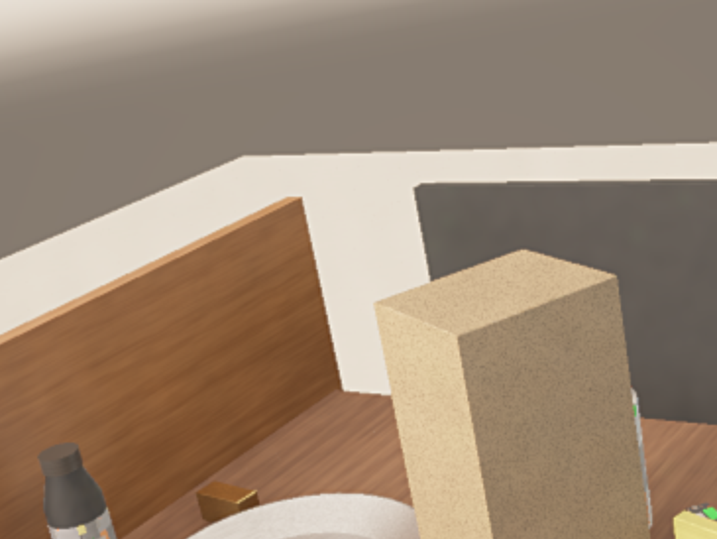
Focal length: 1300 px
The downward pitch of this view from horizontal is 16 deg.
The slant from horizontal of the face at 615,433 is 90 deg.
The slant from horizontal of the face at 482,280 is 0 deg.
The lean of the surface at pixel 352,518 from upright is 61 deg.
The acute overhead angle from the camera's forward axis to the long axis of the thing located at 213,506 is 45 deg.
